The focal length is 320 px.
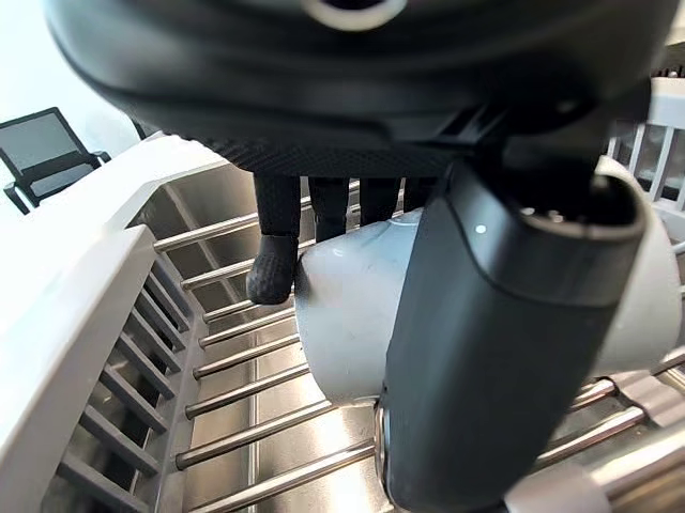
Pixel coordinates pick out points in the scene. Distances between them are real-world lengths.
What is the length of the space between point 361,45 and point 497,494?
0.08m

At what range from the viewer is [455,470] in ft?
0.20

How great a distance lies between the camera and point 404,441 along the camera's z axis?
66 millimetres

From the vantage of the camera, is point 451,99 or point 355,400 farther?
point 355,400

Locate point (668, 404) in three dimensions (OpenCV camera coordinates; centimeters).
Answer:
(12.6, 5.3, 12.8)

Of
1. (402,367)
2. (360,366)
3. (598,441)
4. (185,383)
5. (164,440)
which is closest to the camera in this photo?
(402,367)

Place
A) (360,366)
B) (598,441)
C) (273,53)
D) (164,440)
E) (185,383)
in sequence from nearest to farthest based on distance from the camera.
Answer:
(273,53)
(360,366)
(598,441)
(164,440)
(185,383)

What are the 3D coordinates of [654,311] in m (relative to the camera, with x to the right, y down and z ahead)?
(0.076, 0.010, 0.082)

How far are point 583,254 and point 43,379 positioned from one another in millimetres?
154

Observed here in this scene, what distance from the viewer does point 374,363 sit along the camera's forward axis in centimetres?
8.9

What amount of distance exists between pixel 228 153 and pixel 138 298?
153mm

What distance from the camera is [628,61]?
0.04m

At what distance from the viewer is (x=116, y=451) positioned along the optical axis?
13.1 centimetres

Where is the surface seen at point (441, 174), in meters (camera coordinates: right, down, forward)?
(0.017, -0.019, 0.063)

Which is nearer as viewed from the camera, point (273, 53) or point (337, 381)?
point (273, 53)

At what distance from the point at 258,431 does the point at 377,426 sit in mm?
96

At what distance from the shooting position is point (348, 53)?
4.0cm

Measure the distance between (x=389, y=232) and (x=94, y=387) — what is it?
0.453 feet

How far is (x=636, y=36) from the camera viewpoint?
0.127 feet

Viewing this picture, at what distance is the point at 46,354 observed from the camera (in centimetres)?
11.5

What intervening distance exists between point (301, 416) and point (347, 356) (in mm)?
84

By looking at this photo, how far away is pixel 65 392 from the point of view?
11.3cm
